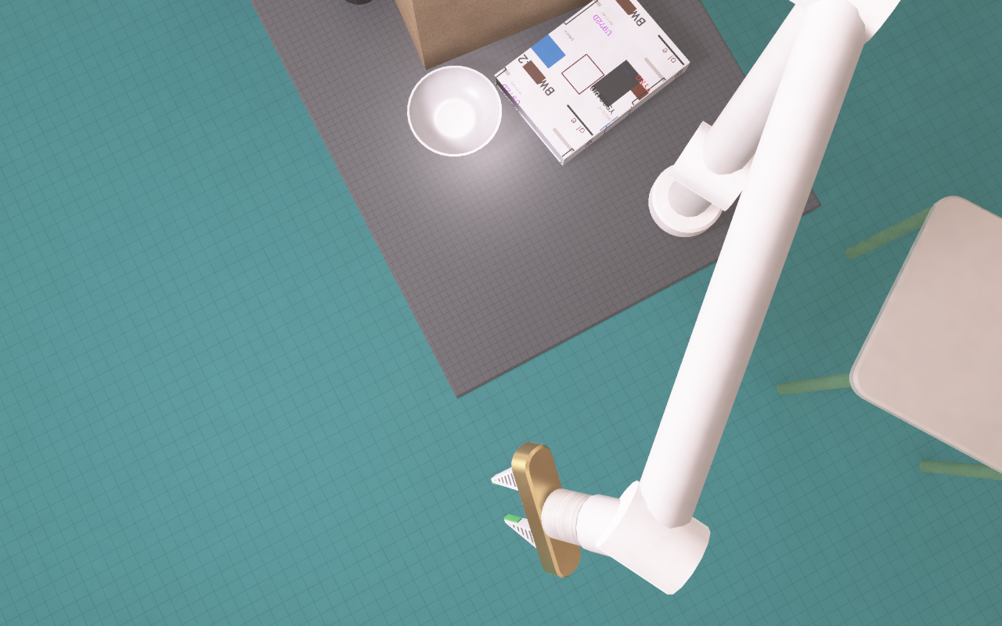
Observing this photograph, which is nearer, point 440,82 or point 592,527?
point 592,527

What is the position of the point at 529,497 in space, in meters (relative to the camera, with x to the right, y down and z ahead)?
(0.029, 0.190, 0.884)

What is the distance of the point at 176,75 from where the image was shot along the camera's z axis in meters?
2.161

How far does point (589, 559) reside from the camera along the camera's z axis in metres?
2.008

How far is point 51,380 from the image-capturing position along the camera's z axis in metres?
2.058

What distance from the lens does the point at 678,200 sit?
43.37 inches

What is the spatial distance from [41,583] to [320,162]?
1189mm

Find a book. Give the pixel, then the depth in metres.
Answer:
(590, 74), 1.172 metres

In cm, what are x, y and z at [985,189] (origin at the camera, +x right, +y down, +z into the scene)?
(120.6, -30.7, 213.0)

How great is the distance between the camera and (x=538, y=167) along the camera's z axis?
46.60 inches

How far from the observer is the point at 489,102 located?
1.180 meters

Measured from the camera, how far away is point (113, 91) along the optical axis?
2154 millimetres

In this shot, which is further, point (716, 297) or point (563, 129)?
point (563, 129)

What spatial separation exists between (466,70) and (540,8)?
13.1cm

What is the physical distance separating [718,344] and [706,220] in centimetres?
41.2

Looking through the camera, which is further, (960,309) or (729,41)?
(729,41)

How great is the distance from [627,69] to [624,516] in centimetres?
65.1

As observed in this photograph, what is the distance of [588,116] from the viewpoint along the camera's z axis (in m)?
1.164
